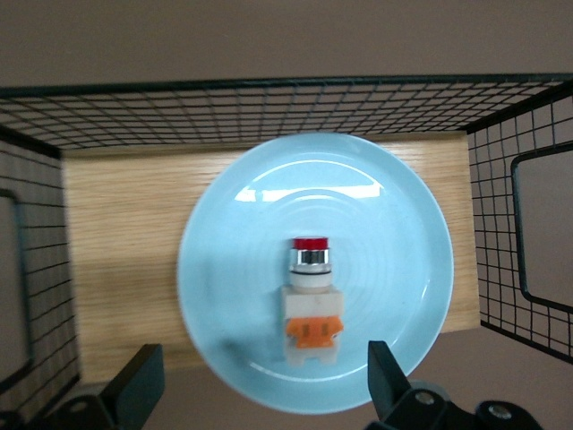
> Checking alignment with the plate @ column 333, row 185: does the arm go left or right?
right
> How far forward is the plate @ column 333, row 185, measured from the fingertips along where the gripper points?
91 mm
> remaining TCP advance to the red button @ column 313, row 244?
75 mm
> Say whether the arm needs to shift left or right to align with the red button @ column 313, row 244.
right
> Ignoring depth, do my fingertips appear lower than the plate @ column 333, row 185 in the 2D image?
yes
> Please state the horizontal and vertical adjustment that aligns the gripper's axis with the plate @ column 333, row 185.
right: 42 mm; up: 78 mm
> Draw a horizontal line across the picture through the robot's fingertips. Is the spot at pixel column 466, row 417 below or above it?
below
